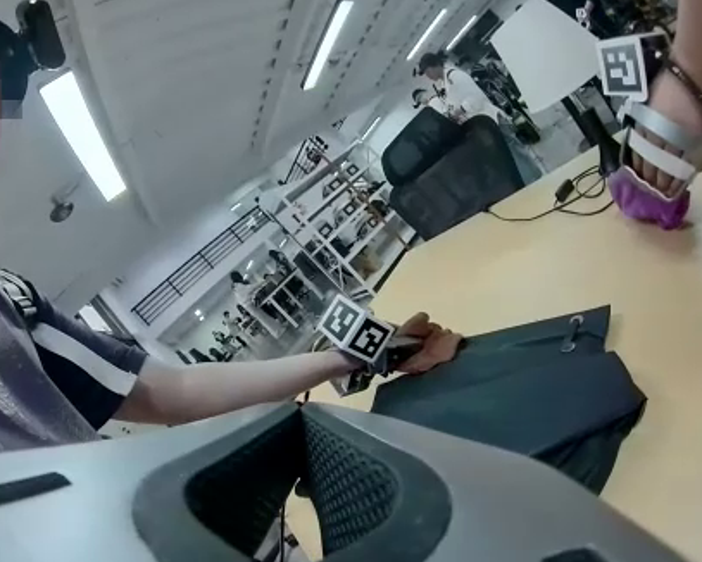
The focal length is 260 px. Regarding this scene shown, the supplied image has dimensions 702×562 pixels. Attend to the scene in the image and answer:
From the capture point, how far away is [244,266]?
3578 millimetres

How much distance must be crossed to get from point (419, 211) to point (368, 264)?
2651mm

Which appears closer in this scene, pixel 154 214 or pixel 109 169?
pixel 109 169

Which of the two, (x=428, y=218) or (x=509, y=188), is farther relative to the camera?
(x=428, y=218)

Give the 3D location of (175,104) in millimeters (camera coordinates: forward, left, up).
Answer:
(1721, 1506, 1605)

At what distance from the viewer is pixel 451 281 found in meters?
0.692

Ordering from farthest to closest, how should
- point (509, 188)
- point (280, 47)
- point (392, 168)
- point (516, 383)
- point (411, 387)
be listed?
1. point (280, 47)
2. point (392, 168)
3. point (509, 188)
4. point (411, 387)
5. point (516, 383)

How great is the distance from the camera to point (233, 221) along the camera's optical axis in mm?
3598

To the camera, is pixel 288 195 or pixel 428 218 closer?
pixel 428 218

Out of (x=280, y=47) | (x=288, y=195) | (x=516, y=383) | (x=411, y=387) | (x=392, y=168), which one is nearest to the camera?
(x=516, y=383)

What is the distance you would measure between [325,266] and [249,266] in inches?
44.14

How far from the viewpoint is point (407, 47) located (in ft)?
12.471

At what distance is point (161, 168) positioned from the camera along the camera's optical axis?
220.2 centimetres

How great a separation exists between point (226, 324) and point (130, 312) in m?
1.470

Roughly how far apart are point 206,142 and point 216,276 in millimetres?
1834

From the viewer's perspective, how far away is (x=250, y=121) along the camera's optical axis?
2.922 m

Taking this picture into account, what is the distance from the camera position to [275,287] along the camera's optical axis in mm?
3670

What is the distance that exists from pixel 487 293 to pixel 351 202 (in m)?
3.503

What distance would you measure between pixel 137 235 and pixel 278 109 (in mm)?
2472

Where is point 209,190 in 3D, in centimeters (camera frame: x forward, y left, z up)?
(328.4, 200.5, 132.6)

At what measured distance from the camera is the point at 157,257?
3.158 meters

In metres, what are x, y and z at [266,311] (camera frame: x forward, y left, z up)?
(3.635, 1.221, -0.445)

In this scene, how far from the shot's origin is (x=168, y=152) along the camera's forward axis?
212.8cm
